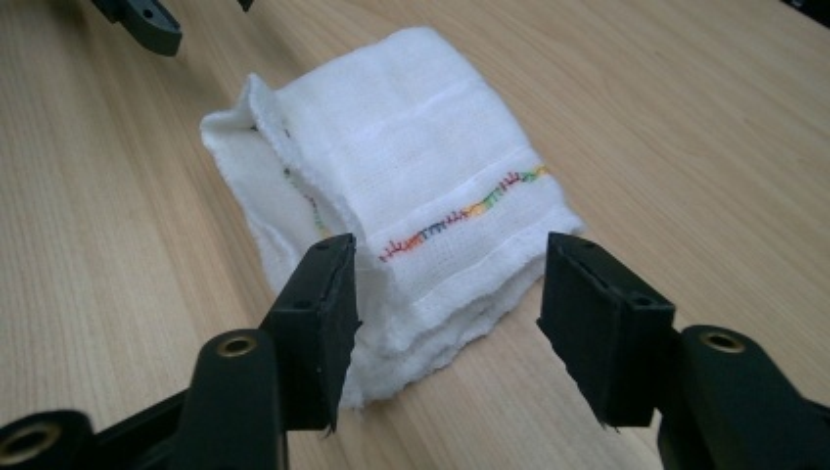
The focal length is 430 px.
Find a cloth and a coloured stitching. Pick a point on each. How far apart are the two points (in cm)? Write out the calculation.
Cloth: pixel (382, 151), depth ~ 18.0 cm
Coloured stitching: pixel (404, 245), depth ~ 16.3 cm
Offset in the image plane ~ 4.0 cm
Depth offset = 18.0 - 16.3 = 1.7 cm
Distance = sqrt(offset in the image plane**2 + depth offset**2) = sqrt(4.0**2 + 1.7**2) = 4.3 cm
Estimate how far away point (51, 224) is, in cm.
17.2
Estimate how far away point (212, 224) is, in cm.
18.1
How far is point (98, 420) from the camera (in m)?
0.136
